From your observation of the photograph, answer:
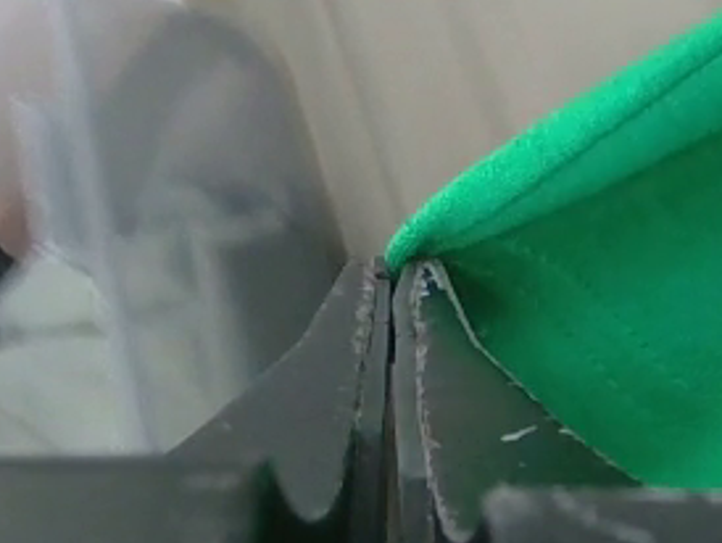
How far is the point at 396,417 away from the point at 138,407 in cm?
11.0

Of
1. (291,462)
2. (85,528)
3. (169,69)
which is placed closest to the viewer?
(85,528)

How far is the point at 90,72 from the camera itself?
21.7cm

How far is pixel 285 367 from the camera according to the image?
0.341 feet

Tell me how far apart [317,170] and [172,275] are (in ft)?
0.26

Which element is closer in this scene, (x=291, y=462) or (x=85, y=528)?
(x=85, y=528)

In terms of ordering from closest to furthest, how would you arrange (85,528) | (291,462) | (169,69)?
(85,528) < (291,462) < (169,69)

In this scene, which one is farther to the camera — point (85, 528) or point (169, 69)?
point (169, 69)

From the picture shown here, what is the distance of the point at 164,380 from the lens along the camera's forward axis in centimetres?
20.4

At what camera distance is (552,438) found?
8.7 cm

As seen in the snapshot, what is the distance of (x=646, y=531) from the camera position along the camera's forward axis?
1.33 inches

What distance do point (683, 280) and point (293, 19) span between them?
160 mm

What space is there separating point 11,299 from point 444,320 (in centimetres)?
18.9

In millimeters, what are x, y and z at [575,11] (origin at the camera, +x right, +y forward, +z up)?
(48, 222, 57)

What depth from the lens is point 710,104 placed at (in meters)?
0.17

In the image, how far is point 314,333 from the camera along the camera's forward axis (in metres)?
0.12

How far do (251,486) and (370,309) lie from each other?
8.4 cm

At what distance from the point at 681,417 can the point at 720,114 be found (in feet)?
0.19

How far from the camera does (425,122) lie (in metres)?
0.26

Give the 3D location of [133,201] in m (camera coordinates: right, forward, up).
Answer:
(-0.047, 0.213, 0.015)

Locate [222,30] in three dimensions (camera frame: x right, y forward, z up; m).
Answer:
(-0.039, 0.282, 0.067)

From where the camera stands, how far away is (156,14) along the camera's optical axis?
10.30 inches
